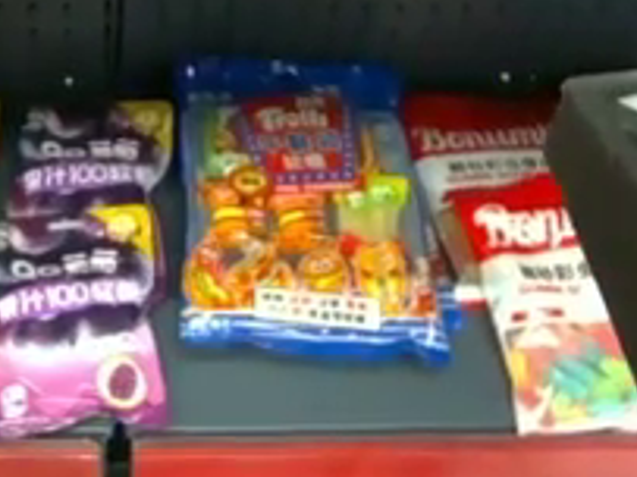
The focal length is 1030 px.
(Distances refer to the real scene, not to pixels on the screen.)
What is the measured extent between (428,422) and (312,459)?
0.238 feet

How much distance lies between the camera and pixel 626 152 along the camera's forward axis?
120 mm

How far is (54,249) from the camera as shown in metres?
0.65

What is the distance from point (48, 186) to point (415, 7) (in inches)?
11.52

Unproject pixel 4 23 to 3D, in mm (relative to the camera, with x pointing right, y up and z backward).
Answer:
(-220, 152, -690)

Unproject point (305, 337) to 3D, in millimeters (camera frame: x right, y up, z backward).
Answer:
(-10, -59, -628)

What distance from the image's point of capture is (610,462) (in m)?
0.67

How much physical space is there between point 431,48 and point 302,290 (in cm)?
24.5

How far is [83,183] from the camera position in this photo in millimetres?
678

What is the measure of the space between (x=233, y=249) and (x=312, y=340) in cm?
7.5

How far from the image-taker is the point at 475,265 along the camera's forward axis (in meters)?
0.69

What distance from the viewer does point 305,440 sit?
0.62 metres

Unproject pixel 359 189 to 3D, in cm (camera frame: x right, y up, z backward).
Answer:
(2.4, 3.2, -69.9)

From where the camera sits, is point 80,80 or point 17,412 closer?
point 17,412

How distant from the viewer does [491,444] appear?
2.109 ft

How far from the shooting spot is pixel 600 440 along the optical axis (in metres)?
0.66

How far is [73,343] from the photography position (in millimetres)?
604

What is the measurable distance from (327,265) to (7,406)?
215 mm

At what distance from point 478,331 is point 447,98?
20.4cm
